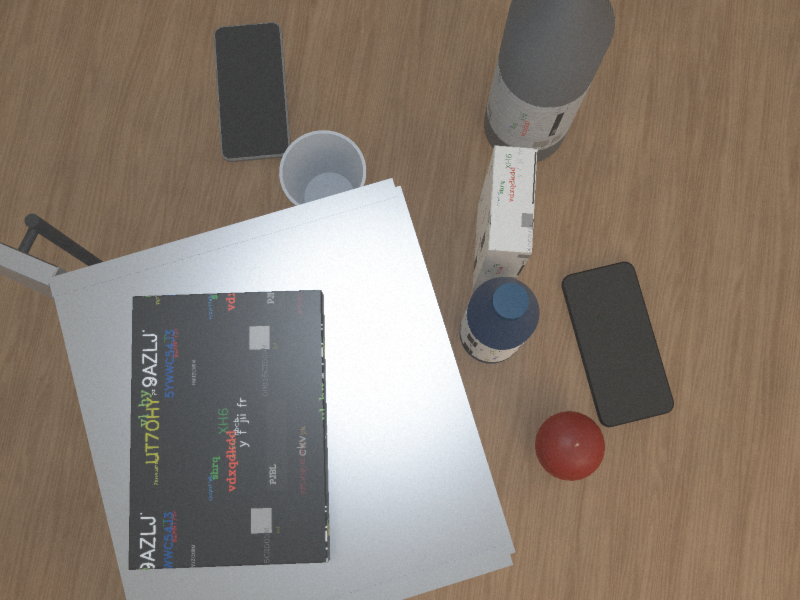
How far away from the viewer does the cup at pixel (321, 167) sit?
97.3 cm
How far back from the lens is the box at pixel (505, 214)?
79.3 cm
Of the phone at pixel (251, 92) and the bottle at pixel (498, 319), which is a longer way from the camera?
the phone
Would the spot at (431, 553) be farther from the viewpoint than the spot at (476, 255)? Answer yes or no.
no
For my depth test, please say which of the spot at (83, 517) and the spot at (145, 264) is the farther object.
the spot at (83, 517)
